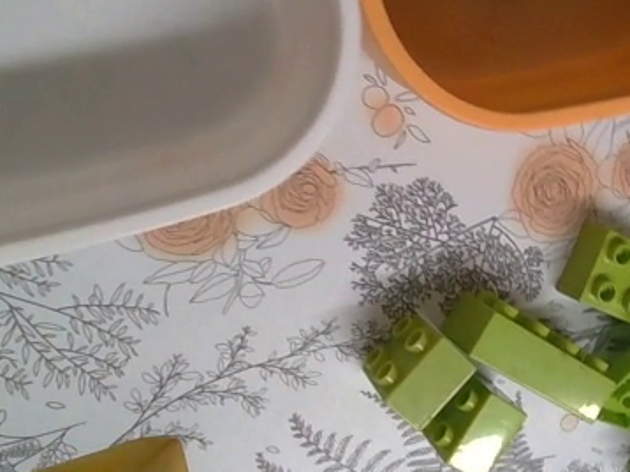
1. Say the white bowl at pixel <97, 20> is blown rightward. Does it drift toward the middle or the edge of the image?
The middle.
2. With sorted(objs, key=lambda o: -o.x), would the glossy lime green brick at pixel <504, 340> appear before or after a detection at the image's centre column?
Before.
